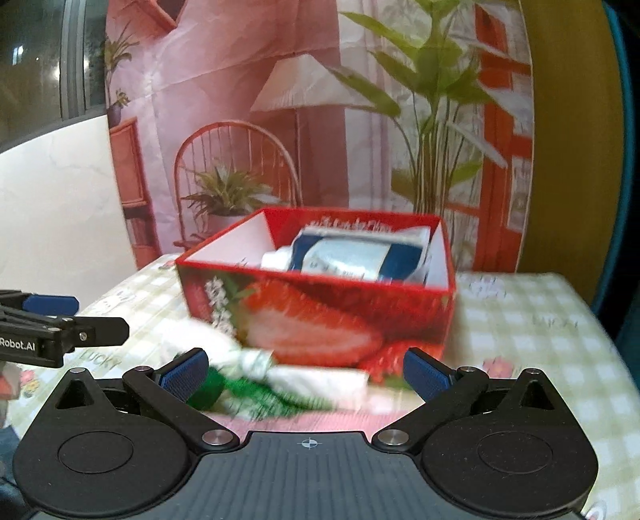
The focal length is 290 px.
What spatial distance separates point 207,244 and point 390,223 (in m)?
0.267

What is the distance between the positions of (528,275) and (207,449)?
2.096ft

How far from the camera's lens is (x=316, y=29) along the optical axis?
0.459 m

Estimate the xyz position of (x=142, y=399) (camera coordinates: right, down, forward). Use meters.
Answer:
(-0.044, 0.032, 0.067)

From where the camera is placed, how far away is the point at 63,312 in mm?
200

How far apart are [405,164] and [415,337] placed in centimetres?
41.1

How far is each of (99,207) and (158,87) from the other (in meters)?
0.569

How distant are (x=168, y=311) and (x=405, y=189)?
503 mm

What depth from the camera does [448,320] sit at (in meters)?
0.235

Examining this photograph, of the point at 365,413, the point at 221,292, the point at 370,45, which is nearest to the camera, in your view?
the point at 365,413

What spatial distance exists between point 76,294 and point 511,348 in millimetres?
1381

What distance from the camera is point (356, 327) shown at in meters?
0.273

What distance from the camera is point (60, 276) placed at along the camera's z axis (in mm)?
902

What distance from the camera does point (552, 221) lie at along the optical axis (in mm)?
452

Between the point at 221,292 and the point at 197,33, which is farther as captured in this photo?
the point at 197,33

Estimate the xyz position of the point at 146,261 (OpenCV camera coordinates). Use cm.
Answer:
(-59.3, -6.7, 100.1)

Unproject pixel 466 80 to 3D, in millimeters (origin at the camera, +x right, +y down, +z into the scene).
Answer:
(299, -371, 406)

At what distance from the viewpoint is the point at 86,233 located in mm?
953

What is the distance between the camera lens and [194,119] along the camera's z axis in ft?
2.197

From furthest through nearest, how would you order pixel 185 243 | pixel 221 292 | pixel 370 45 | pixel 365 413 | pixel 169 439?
pixel 185 243 → pixel 370 45 → pixel 221 292 → pixel 365 413 → pixel 169 439

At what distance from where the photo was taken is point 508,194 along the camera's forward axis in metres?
0.472

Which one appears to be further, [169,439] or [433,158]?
[433,158]

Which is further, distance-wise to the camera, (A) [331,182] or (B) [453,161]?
(A) [331,182]
